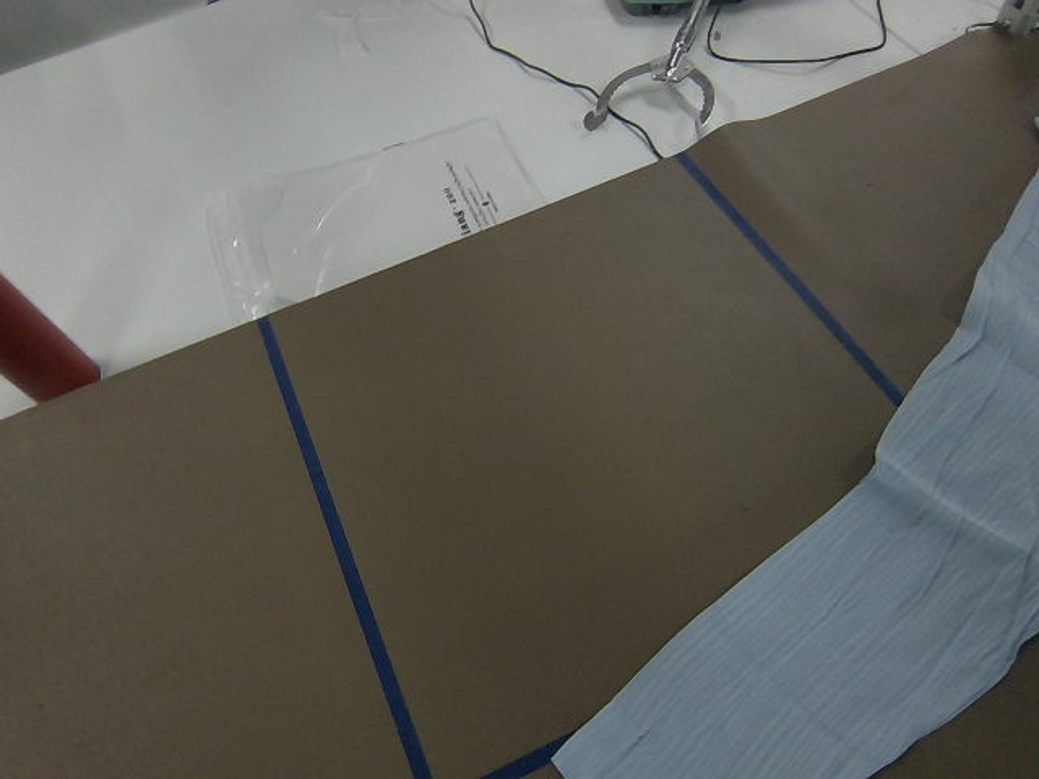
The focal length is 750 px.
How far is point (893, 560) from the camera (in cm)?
48.3
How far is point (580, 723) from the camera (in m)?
0.451
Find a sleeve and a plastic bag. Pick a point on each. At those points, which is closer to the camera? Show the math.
Sleeve: pixel (877, 633), depth ≈ 46.2 cm
Plastic bag: pixel (357, 195), depth ≈ 80.0 cm
Depths: 46.2 < 80.0
Closer: sleeve
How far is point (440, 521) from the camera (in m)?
0.518
